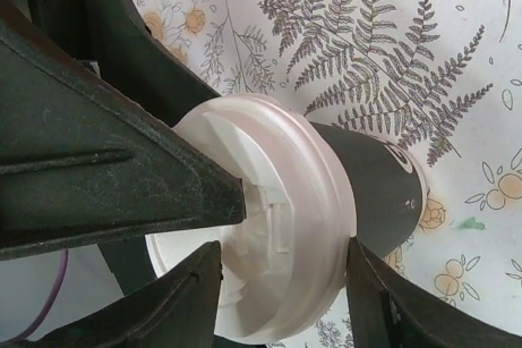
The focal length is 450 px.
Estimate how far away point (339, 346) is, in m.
0.279
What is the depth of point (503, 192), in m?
0.213
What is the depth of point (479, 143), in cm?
21.8
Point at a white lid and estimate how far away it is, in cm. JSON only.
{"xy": [284, 256], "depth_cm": 14.1}
